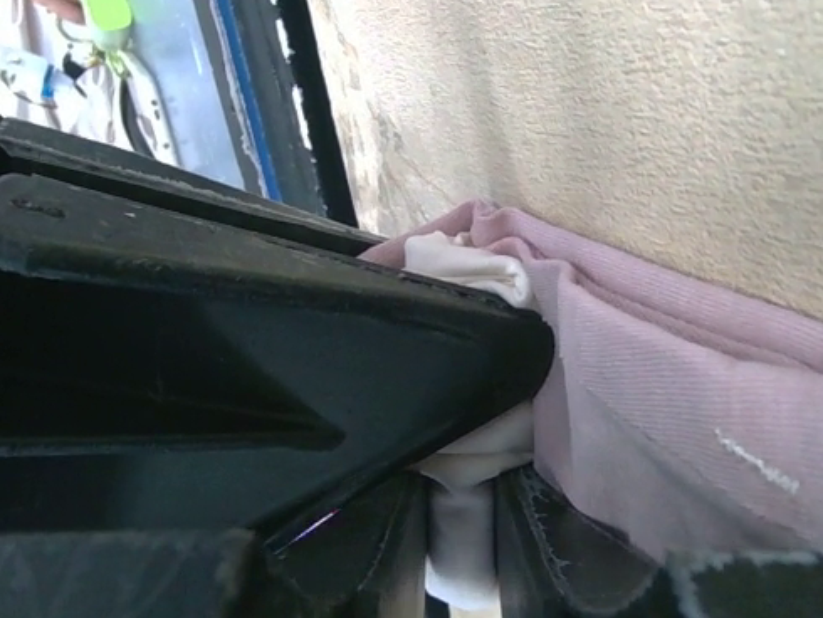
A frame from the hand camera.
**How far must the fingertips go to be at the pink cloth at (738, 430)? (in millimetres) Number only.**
78

